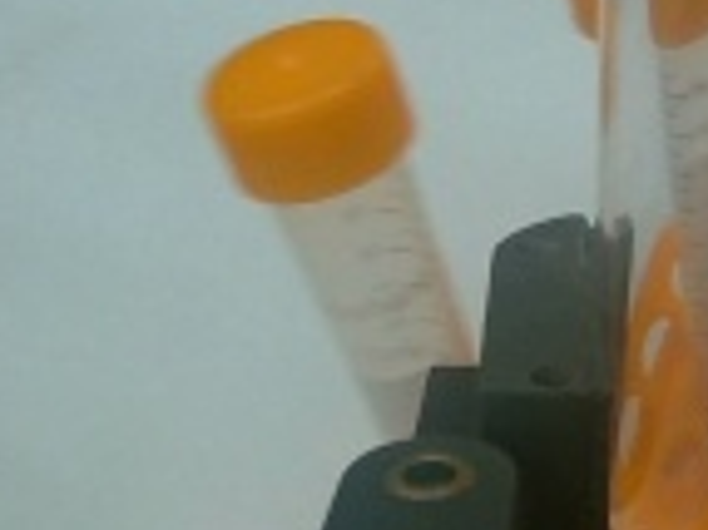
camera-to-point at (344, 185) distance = 0.117 m
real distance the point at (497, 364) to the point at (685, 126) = 0.024 m
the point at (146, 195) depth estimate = 0.361 m
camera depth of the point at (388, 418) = 0.136 m
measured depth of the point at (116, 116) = 0.407 m
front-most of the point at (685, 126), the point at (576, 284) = the point at (685, 126)
